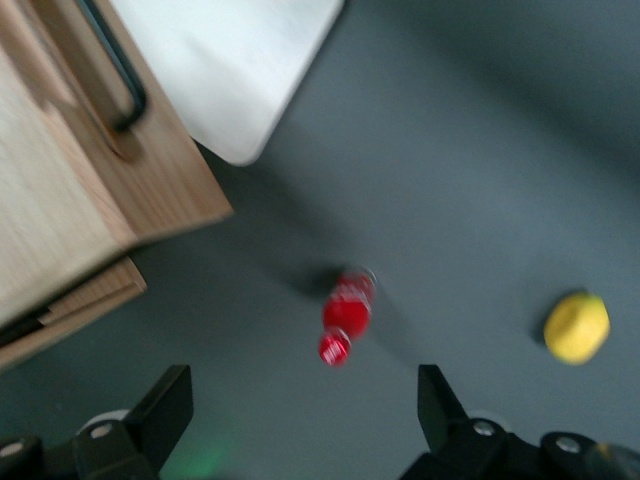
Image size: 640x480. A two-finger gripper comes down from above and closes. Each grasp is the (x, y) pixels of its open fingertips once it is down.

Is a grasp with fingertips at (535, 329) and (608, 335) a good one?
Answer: Yes

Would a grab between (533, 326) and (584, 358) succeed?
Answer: Yes

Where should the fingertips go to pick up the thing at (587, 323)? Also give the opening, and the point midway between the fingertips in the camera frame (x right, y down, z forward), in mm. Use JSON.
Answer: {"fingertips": [[544, 309], [602, 344]], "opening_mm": 83, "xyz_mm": [310, 108, 477]}

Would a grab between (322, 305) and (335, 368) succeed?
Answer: Yes

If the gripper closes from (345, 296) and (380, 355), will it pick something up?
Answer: No

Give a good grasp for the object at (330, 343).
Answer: [[314, 328], [361, 346]]

